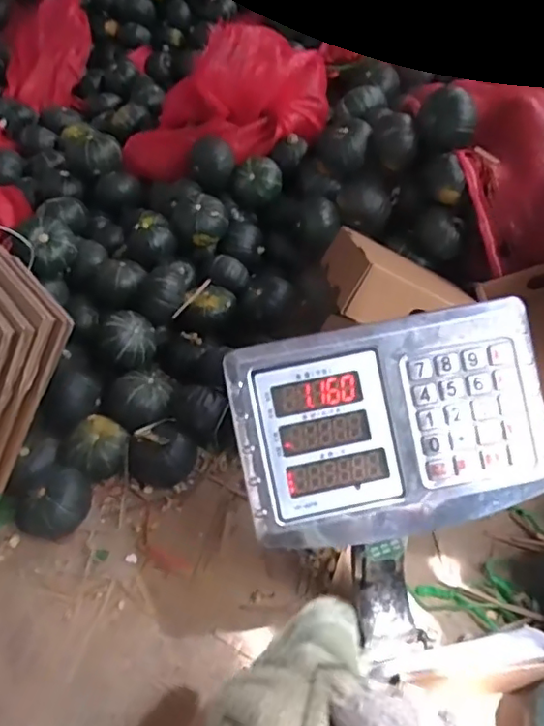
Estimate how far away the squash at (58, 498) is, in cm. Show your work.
Edge pixels: (78, 470), (28, 535)
True span ≈ 11.5 cm
Span in pixels = √((78 − 28)² + (535 − 470)²) = 82 px
Focal length ≈ 580 px
Distance from the camera = focal length × true span ÷ span in pixels = 580 × 11.5 ÷ 82 = 81.3 cm
